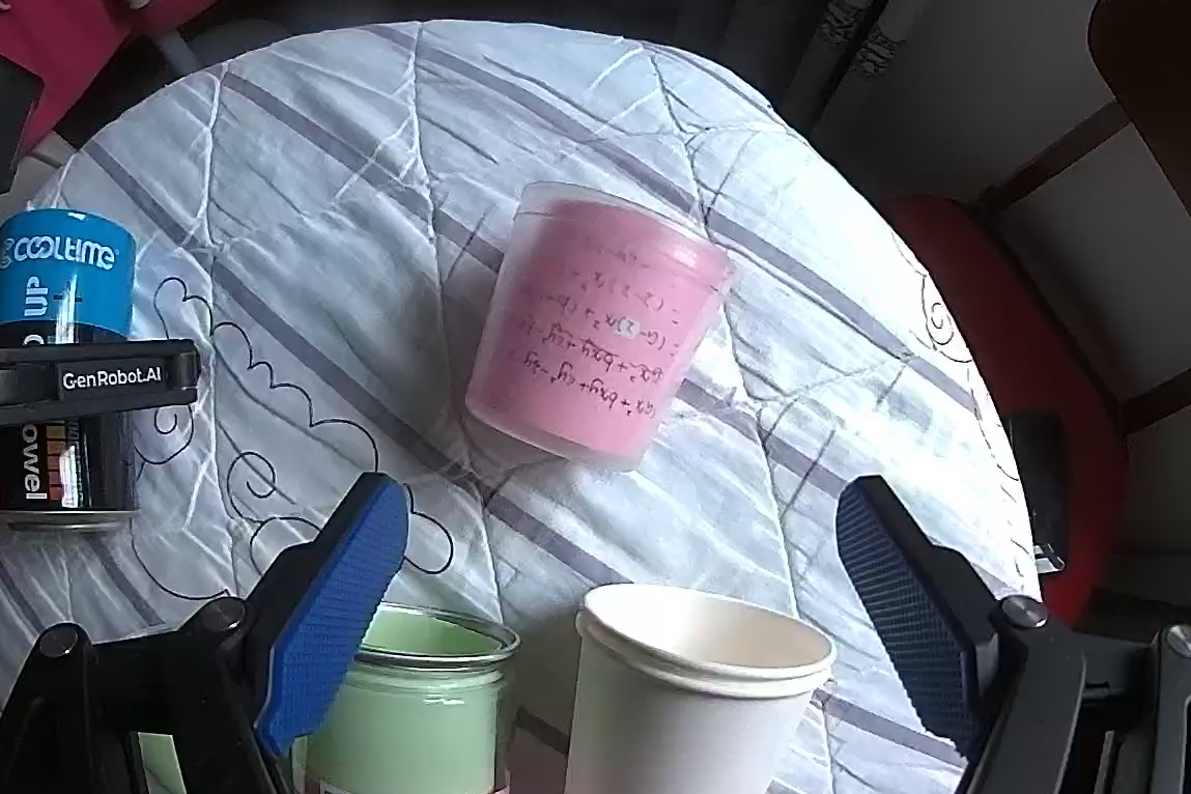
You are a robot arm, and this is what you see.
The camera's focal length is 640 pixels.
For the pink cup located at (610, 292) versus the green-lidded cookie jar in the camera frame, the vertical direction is up.
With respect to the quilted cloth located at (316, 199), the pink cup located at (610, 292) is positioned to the right in the frame.
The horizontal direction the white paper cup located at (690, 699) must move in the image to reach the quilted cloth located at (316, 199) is left.
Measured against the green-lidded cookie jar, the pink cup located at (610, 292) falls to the right in the image.
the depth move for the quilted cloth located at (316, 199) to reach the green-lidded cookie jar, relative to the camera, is closer
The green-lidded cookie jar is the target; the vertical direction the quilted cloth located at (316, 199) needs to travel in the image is down.
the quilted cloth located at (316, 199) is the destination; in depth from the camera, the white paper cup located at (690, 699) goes farther
